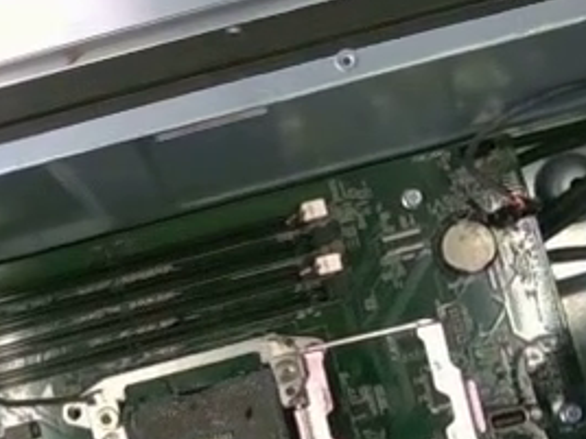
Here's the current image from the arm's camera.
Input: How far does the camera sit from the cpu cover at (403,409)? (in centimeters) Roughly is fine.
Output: 33 cm.
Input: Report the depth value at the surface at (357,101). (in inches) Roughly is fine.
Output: 10 in.
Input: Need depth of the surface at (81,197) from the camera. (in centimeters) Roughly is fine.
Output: 28 cm.
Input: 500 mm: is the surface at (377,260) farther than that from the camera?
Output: No.
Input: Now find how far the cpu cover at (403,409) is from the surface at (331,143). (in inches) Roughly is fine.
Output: 4 in.
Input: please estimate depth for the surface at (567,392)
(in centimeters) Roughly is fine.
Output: 33 cm.
